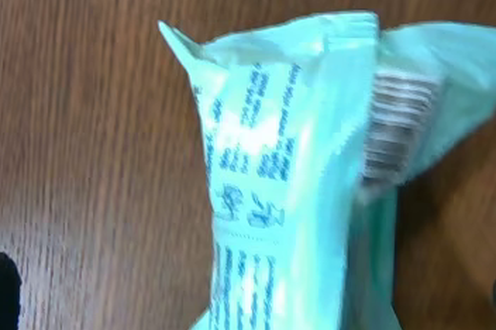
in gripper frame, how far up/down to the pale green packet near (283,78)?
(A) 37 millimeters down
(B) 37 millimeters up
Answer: (B)
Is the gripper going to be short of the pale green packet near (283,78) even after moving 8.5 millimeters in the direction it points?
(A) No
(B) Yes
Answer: (B)
